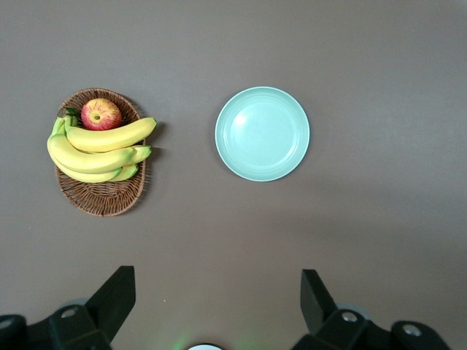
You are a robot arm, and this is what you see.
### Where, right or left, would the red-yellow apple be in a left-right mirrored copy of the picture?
Right.

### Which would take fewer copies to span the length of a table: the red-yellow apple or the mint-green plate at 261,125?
The mint-green plate.

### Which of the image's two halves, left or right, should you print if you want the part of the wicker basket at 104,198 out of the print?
Right.

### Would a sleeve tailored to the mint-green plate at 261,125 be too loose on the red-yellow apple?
Yes.

